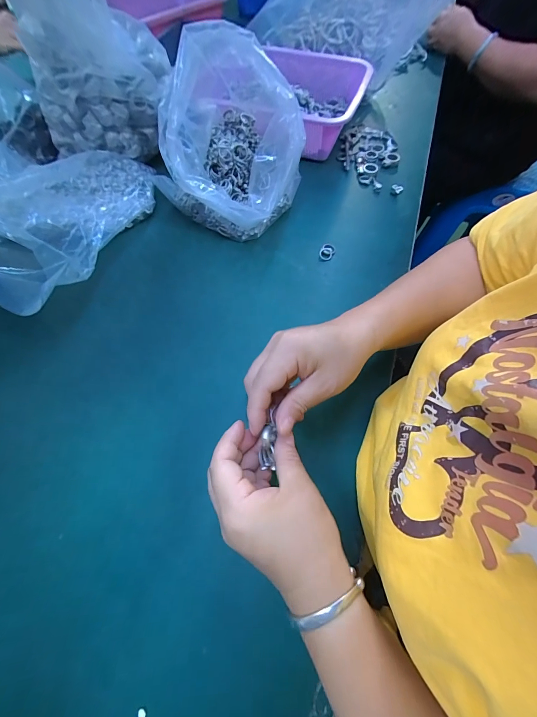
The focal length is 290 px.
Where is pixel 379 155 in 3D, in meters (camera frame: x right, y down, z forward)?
(0.198, -0.362, 0.525)

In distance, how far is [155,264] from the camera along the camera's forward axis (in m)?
0.444

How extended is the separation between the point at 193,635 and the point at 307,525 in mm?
171

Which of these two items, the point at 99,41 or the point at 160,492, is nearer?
the point at 160,492

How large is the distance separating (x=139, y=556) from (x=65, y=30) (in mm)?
610

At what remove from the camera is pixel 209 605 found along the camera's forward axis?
0.259m

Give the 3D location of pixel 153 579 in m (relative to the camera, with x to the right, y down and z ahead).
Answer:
(-0.103, 0.199, 0.265)

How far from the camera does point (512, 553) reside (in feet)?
0.406

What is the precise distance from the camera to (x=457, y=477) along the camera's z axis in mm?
168

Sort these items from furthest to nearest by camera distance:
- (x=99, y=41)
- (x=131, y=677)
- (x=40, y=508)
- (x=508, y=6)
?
(x=508, y=6), (x=99, y=41), (x=40, y=508), (x=131, y=677)

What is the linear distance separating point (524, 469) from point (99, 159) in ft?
2.099

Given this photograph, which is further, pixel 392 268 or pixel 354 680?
pixel 392 268

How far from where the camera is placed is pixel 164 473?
309mm

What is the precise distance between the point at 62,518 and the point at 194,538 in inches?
5.21

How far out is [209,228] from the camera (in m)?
0.470

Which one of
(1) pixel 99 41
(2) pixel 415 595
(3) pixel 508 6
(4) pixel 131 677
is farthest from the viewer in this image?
(3) pixel 508 6

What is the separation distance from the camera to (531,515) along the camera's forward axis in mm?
129

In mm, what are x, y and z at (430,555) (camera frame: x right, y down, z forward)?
(84, 102, 153)

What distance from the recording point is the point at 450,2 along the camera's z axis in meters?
0.575

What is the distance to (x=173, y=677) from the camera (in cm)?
24.0

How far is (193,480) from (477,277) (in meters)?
0.344

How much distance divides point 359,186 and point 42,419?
58.2 cm

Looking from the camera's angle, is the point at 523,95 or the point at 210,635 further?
the point at 523,95
